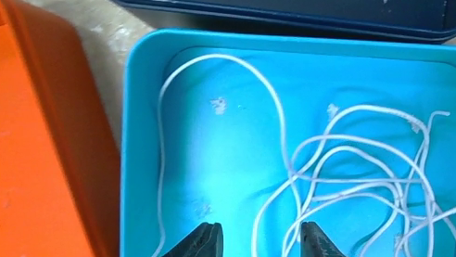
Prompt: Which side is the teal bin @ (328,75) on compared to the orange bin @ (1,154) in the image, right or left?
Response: Right.

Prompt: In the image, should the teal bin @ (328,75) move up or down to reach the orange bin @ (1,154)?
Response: Down.

